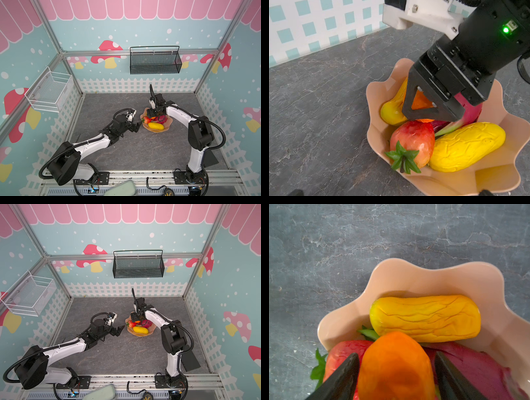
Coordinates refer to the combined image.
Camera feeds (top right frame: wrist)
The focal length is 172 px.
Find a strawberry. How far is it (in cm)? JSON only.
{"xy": [412, 140], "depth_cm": 21.0}
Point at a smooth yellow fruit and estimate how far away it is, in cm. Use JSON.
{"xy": [393, 111], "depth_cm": 27.0}
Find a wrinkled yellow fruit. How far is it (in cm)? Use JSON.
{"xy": [468, 145], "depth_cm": 23.4}
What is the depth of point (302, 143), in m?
0.293
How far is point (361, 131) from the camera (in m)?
0.314
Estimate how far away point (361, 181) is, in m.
0.259
